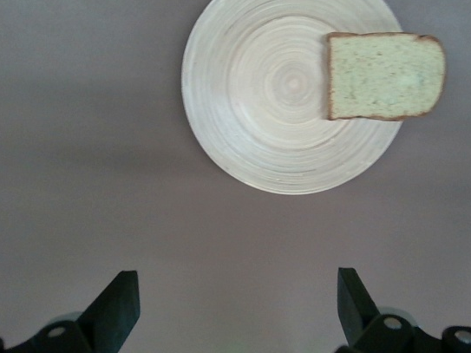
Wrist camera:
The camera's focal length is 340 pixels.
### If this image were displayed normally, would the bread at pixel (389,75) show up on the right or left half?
Right

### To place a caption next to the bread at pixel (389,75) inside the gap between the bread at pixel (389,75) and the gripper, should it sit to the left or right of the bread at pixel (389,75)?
Left

